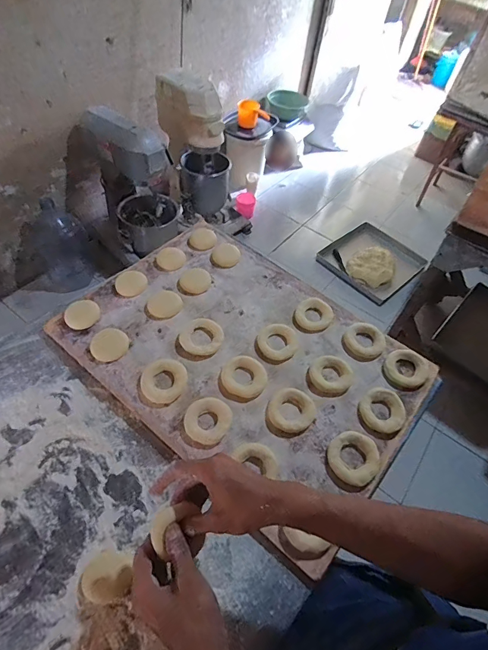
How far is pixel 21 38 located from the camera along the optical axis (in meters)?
1.43

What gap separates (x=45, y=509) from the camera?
1.684 feet

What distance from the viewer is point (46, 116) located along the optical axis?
5.318 feet

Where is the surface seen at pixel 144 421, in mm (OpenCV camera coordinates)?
(-158, 154, 592)

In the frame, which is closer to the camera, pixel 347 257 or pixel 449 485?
pixel 449 485

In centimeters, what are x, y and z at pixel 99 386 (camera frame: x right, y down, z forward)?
(-24.5, 10.4, 63.1)

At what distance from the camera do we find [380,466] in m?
0.57

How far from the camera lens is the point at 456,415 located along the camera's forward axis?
6.155 ft

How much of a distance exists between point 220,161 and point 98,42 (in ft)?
2.40

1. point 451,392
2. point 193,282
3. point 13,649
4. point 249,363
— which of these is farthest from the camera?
point 451,392

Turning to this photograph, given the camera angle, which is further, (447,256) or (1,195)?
(1,195)

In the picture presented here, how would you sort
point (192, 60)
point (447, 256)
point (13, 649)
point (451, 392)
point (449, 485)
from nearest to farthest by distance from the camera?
point (13, 649), point (447, 256), point (449, 485), point (451, 392), point (192, 60)

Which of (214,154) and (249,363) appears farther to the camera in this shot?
(214,154)

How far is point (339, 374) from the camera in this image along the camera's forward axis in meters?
0.66

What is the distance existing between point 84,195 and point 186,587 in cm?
194.7

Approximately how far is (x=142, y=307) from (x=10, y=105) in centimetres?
138.2

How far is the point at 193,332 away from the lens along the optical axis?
0.68 meters

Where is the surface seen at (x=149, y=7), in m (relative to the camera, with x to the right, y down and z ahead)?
(-0.461, -1.548, 1.808)

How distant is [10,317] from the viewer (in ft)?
5.64

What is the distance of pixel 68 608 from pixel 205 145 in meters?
1.87

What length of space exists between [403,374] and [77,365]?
578 mm

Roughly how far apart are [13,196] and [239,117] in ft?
5.08

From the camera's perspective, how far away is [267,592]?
479 mm
